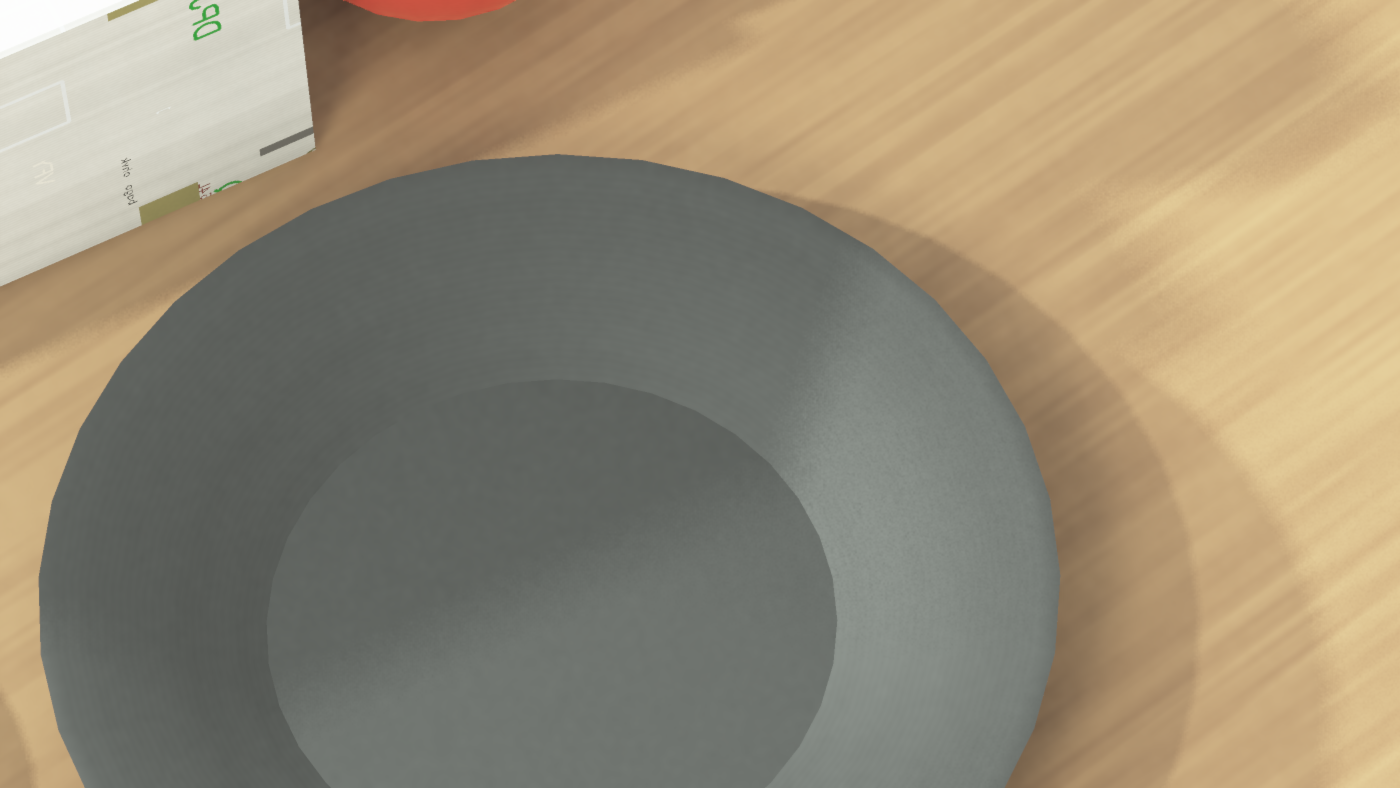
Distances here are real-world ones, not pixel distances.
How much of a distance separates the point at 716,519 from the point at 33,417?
12.4 cm

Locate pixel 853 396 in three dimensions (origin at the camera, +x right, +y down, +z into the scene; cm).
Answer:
(2.7, 0.0, 103.8)

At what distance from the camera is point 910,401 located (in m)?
1.034

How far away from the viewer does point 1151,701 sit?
1018 millimetres

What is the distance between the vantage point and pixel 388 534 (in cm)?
103.3

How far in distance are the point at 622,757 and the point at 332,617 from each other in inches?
2.27

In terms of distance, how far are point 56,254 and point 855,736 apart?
0.176 m

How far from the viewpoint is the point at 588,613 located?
102.4 cm

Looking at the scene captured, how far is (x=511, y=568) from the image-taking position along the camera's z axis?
1.029 meters

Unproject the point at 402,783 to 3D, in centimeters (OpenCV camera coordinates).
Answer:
(-5.1, 6.6, 100.7)

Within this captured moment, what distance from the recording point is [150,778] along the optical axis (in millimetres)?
994

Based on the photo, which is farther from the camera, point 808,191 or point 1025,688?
point 808,191

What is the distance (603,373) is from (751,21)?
0.277ft

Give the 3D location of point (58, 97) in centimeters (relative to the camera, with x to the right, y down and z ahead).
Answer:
(-11.2, -5.2, 102.8)

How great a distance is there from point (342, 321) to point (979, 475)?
0.117 meters

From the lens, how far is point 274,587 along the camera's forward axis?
1.027 metres

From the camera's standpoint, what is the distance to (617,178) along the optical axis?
1.054m

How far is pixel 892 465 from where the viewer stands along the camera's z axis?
1031mm
